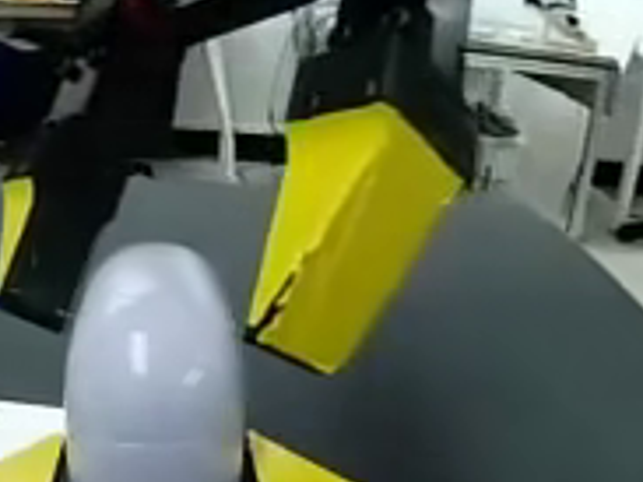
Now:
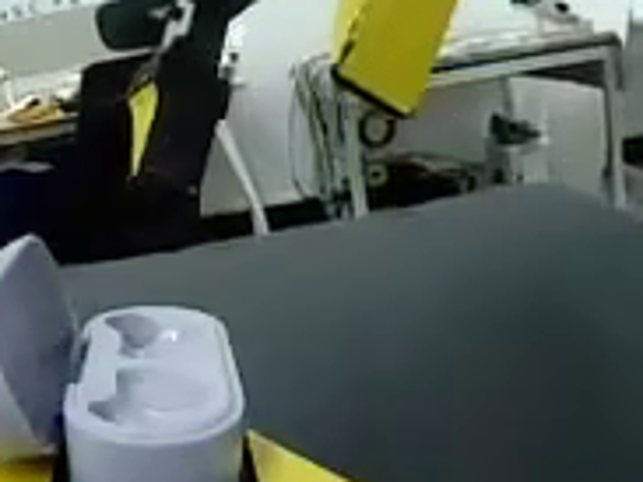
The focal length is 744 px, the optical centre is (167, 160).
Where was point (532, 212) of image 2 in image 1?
[500, 233]
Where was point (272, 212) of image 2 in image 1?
[241, 140]
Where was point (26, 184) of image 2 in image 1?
[7, 59]
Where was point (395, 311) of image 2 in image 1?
hidden
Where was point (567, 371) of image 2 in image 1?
[500, 406]
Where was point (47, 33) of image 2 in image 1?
out of view
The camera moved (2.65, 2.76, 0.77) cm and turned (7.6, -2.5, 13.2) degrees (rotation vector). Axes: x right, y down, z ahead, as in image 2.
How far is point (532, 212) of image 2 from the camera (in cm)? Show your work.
In image 1: (500, 233)
Lens distortion: too large to triangulate
Depth by eye ≈ 59.3 cm
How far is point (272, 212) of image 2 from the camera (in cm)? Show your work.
In image 1: (241, 140)
Lens distortion: small
With the camera's turn undone = (241, 140) rotated by (-7.6, 2.5, -13.2) degrees = (279, 218)
Shift in x = 279 − 272 = 7 px, too small to triangulate
Depth by eye ≈ 311.5 cm
